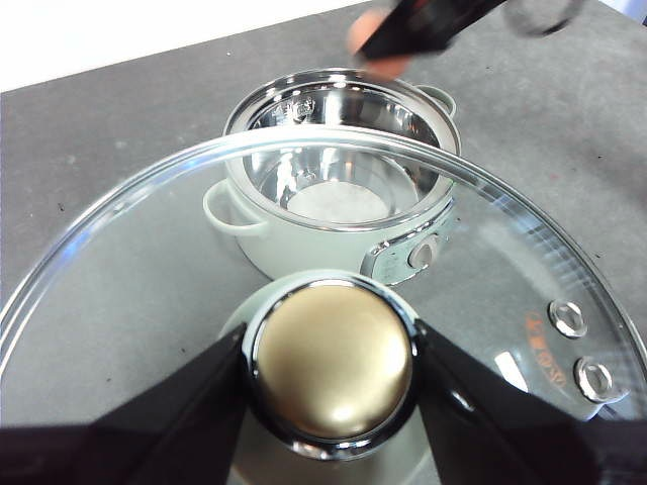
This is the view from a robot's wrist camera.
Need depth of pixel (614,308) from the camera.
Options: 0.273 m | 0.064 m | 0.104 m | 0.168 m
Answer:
0.168 m
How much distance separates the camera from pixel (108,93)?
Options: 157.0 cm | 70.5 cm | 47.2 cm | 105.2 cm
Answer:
70.5 cm
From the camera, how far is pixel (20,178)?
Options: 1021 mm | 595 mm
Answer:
595 mm
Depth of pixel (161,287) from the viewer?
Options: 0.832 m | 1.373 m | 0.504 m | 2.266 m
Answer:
0.504 m
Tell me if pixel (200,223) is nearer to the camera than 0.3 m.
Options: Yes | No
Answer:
No
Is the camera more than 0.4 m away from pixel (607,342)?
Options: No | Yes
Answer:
No
